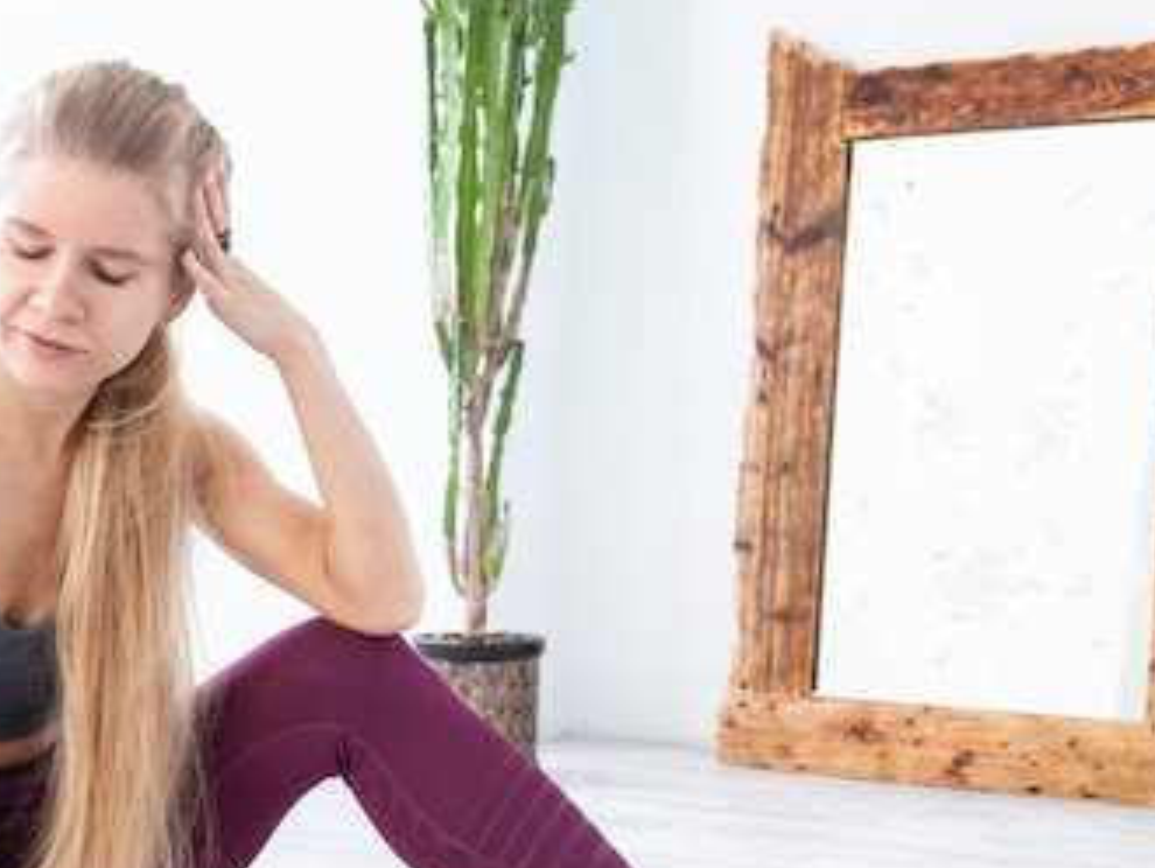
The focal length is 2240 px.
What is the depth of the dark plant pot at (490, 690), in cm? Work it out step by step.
Edge pixels: (413, 642), (544, 642)
Physical size ≈ 20.6 cm
Apparent size = 544 - 413 = 131 px
Distance from the camera = focal length · physical size / apparent size = 2240 · 20.6 / 131 = 352.2 cm
